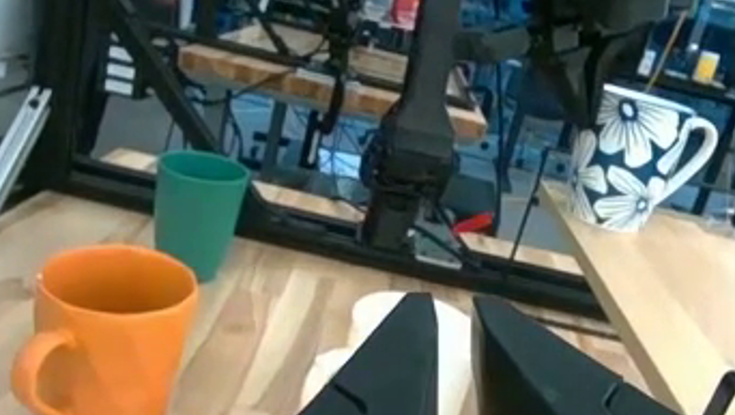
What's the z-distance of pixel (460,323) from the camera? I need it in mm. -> 478 mm
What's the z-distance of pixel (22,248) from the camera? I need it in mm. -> 620 mm
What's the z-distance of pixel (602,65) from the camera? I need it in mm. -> 507 mm
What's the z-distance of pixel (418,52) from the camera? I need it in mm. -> 695 mm
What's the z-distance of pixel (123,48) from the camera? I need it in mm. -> 700 mm
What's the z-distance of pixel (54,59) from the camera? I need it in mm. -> 702 mm
